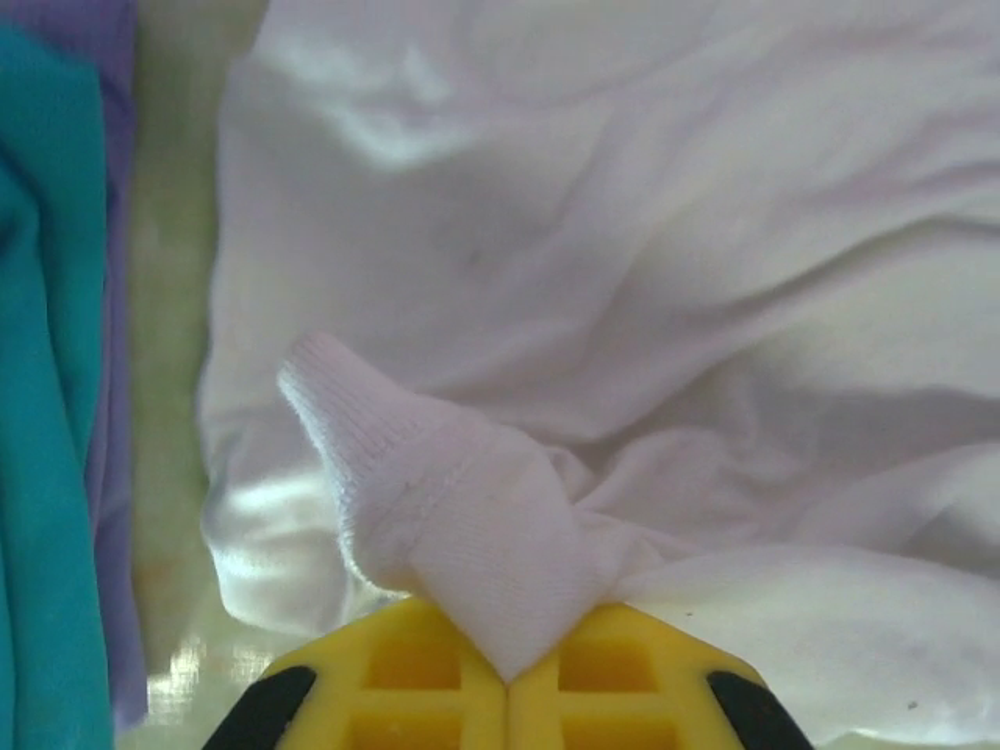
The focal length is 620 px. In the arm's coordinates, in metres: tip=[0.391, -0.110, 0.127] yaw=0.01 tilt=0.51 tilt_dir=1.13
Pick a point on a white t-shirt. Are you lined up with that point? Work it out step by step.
White t-shirt: pixel (455, 517)
Spot straight below the gripper: (429, 445)
Offset right in the picture: about -0.011 m, ignoring height (the point only appears right of the landing spot because of the viewpoint)
Offset up in the picture: about 0.012 m, ignoring height (the point only appears below the landing spot because of the viewpoint)
Picture right, in the arm's axes = (cos(yaw), sin(yaw)) = (cos(0.01), sin(0.01)) = (1.000, 0.010)
Picture up, in the arm's axes = (-sin(yaw), cos(yaw)) = (-0.010, 1.000)
Move = offset right * picture right + offset up * picture up = -0.011 * (1.000, 0.010) + 0.012 * (-0.010, 1.000) = (-0.011, 0.012) m
Goal = tip + move = (0.391, -0.110) + (-0.011, 0.012) = (0.380, -0.098) m
Distance to move = sqrt((-0.011)^2 + 0.012^2) = 0.016 m
Lined up (within 0.02 m)? 0.016 < 0.02, so yes
